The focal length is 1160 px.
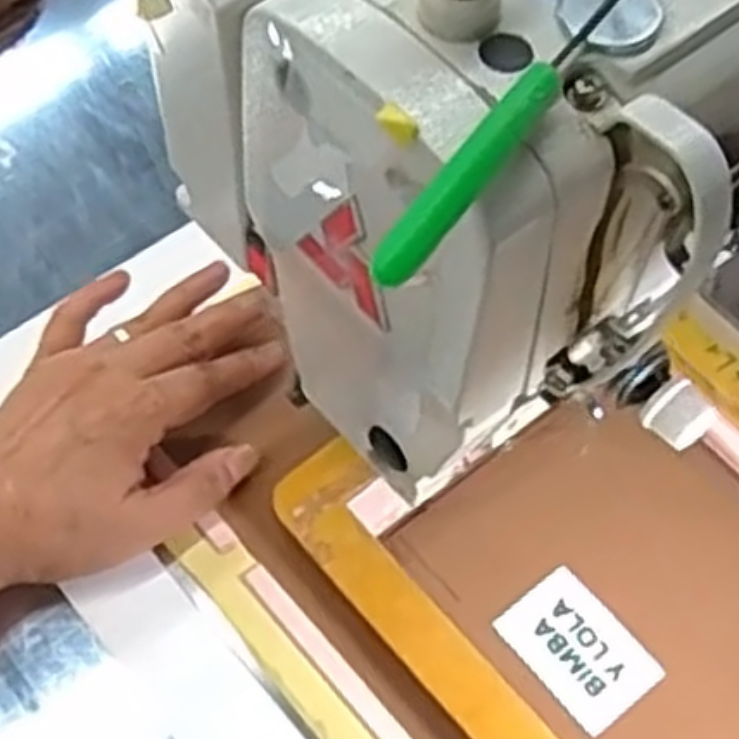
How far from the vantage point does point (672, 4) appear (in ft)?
0.931

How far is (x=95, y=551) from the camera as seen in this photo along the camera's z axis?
45.8 cm

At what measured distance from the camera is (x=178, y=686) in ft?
1.494

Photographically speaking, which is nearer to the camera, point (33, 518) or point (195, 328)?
point (33, 518)

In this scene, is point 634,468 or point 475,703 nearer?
point 475,703

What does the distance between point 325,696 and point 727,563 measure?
6.81 inches

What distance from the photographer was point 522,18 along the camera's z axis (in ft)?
0.919

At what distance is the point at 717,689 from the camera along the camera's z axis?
1.479ft

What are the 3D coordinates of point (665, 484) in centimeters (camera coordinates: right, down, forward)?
(12.4, 4.9, 48.9)

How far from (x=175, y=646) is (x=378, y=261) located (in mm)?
274

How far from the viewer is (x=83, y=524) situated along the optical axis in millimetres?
450

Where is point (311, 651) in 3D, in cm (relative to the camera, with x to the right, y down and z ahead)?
(-2.4, 11.5, 46.6)

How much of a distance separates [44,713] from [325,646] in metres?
0.115

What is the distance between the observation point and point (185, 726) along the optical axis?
0.448m

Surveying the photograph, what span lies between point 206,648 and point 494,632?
11.7cm

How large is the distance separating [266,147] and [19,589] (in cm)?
23.3

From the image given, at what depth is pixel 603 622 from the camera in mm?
471

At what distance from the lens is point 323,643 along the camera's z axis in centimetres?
46.8

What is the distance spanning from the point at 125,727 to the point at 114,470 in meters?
0.102

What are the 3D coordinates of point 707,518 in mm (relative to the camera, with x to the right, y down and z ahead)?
(140, 62, 483)
